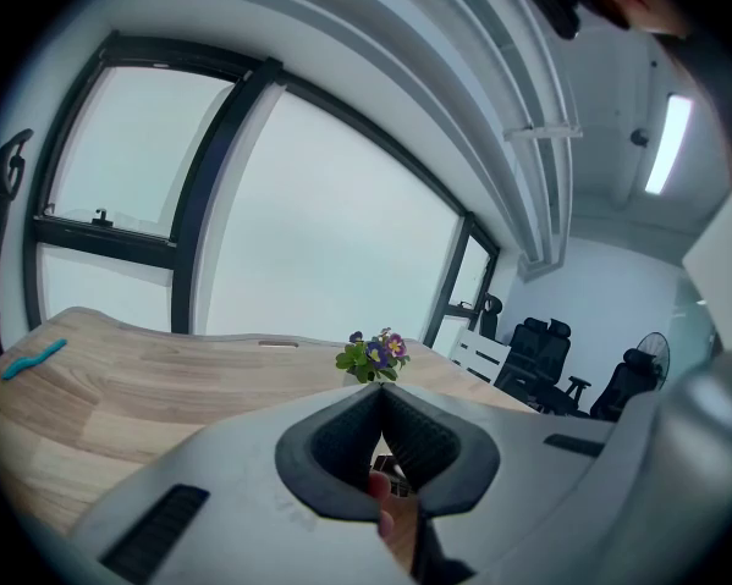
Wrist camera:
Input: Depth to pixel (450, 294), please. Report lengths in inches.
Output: 59.1
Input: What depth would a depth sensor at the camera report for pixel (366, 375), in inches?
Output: 13.6
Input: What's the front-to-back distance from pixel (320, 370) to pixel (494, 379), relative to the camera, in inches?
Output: 17.7
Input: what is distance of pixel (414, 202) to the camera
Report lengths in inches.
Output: 45.1
